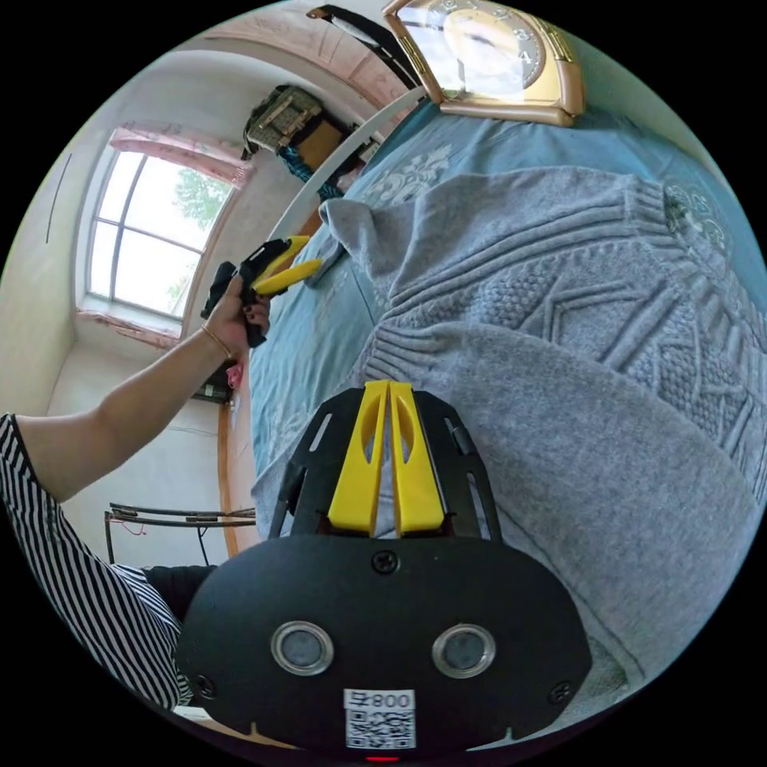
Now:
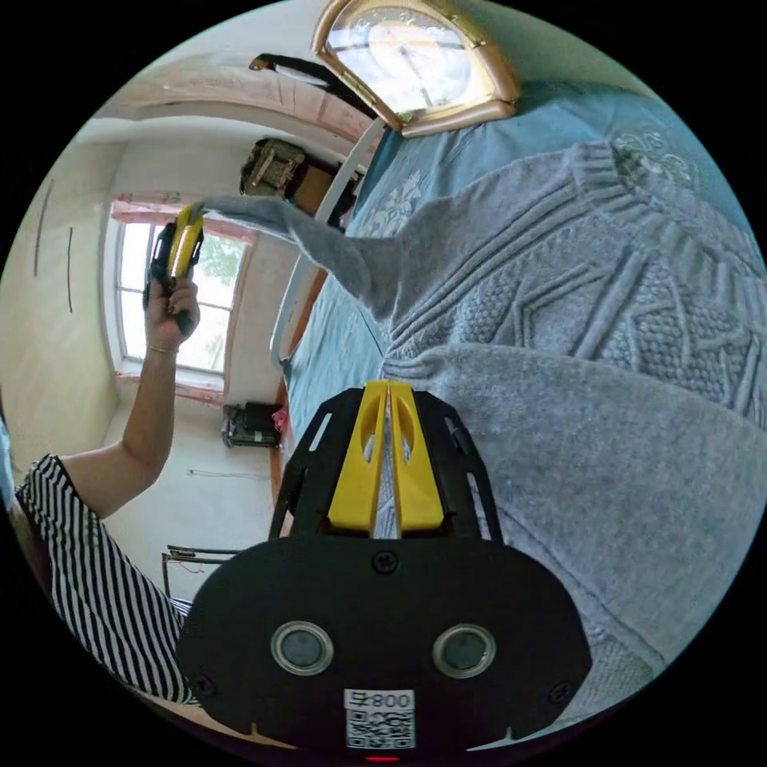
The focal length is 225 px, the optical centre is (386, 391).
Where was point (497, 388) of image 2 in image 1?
[520, 381]
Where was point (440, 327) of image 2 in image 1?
[455, 302]
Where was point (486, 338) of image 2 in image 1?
[511, 324]
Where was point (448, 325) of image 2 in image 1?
[465, 302]
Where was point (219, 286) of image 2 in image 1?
[195, 228]
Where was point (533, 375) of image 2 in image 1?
[564, 376]
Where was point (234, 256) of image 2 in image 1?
[217, 199]
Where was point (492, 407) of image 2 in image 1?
[511, 400]
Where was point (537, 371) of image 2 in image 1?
[569, 373]
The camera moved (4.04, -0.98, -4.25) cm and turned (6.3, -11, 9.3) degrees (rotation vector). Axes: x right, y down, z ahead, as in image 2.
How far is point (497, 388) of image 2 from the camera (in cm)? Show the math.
In image 1: (520, 381)
Lens distortion: too large to triangulate
Depth by eye: about 19.1 cm
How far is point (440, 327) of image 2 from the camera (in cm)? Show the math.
In image 1: (455, 302)
Lens distortion: small
Corrected for the turn = (455, 302) rotated by (-6.3, 11, -9.3) degrees = (487, 310)
Disparity in x = 487 - 440 = 47 px
Pixels from centre = 487 - 386 = 101 px
Depth = (focal length * move right - pixels from centre * move ahead) / disparity = (225 * 4.04 - 101 * (-4.25)) / 47 = (909 - (-429.25)) / 47 = 1338.25 / 47 = 28.5 cm
